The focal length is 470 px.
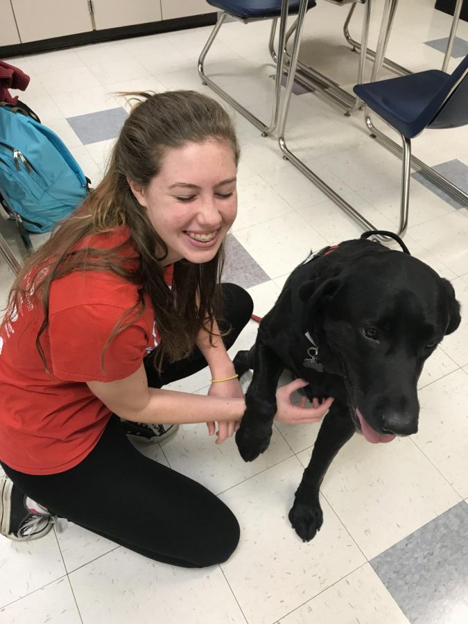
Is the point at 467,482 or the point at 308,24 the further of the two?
the point at 308,24

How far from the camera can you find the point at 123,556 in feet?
3.69

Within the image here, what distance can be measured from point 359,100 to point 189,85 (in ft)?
3.26

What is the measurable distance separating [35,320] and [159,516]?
482 millimetres

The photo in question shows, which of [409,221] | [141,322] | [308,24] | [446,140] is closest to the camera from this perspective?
[141,322]

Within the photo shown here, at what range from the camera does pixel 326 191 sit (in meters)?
2.14

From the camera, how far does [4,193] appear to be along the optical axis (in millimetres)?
1685

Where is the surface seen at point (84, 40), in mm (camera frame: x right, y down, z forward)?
(-1005, -1822, 3127)

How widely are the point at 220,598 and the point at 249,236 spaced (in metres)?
1.31

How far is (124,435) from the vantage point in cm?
106

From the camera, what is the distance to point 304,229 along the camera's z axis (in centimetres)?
198

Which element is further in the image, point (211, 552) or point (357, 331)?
point (211, 552)

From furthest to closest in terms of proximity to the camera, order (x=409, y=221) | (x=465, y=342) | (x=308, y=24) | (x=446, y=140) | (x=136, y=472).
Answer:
(x=308, y=24)
(x=446, y=140)
(x=409, y=221)
(x=465, y=342)
(x=136, y=472)

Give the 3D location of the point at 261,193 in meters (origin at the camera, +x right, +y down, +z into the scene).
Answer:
(0.12, -0.54, 2.13)

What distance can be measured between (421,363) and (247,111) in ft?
6.92

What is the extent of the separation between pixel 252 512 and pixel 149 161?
0.91 metres

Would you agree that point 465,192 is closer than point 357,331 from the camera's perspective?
No

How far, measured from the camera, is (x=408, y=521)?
47.9 inches

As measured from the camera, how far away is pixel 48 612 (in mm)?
1046

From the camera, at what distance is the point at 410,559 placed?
3.78 feet

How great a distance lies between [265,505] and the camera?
4.02 feet

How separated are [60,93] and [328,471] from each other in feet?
8.26

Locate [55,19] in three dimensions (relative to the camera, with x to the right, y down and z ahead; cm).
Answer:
(-113, -186, 296)
